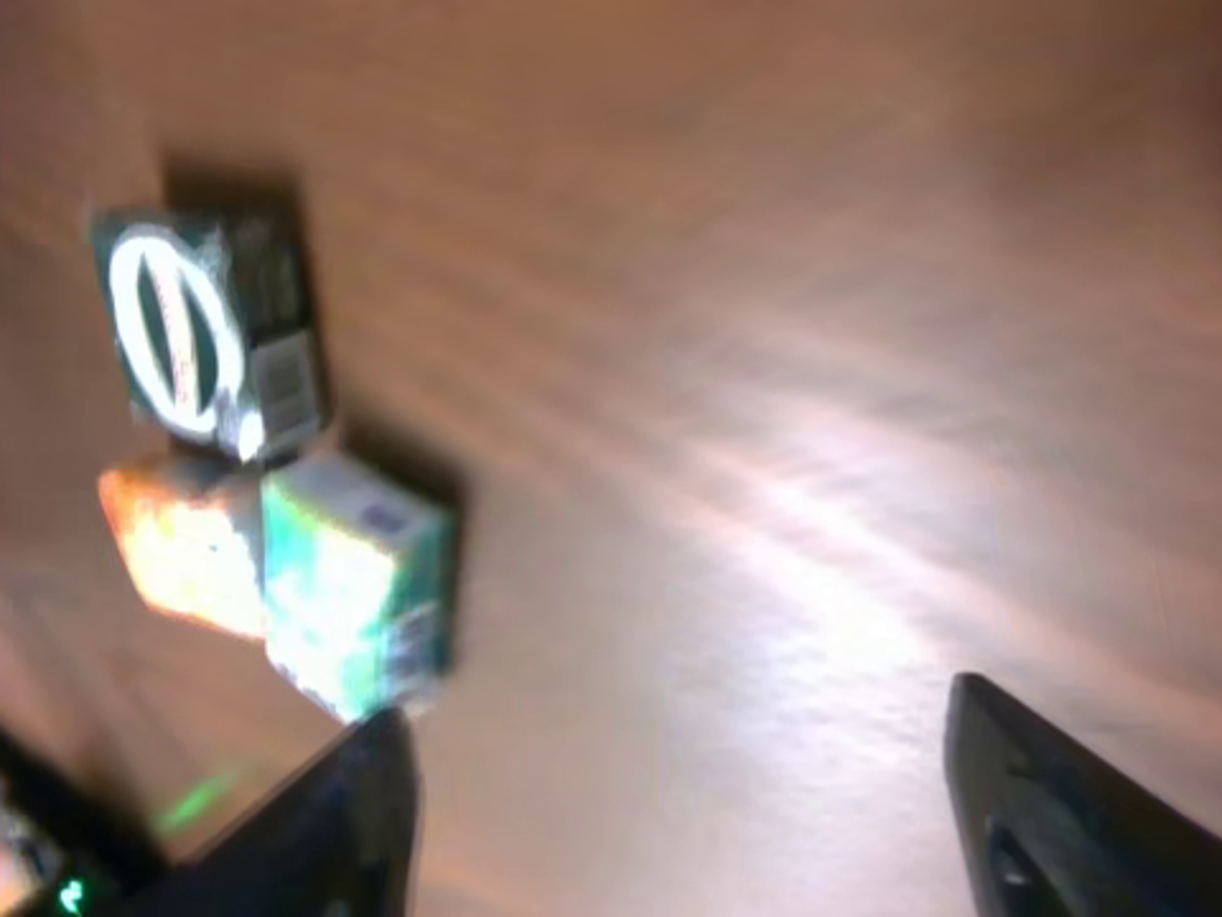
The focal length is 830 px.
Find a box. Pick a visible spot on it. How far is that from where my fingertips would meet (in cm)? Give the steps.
Where the fingertips would meet: at (655, 758), depth ≈ 9.5 cm
Box: at (202, 284), depth ≈ 21.7 cm
Forward = object depth - fingertip depth = 21.7 - 9.5 = 12.2 cm
Right of the fingertips ≈ -12.0 cm
Down from the fingertips ≈ -8.0 cm
Straight-line distance = sqrt(forward^2 + right^2 + down^2) = sqrt(12.2^2 + (-12.0)^2 + (-8.0)^2) = 18.9 cm
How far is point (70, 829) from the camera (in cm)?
54.2
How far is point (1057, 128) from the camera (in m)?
0.129
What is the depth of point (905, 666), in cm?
18.0
